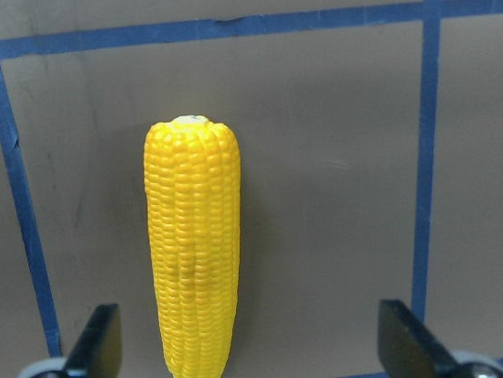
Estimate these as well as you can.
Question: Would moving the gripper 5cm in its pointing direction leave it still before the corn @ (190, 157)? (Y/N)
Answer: N.

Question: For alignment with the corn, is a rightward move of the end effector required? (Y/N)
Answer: N.

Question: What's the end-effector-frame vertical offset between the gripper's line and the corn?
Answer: Up by 5.5cm.

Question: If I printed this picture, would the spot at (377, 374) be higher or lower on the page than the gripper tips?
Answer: Lower.

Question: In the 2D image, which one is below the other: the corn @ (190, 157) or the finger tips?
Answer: The finger tips.

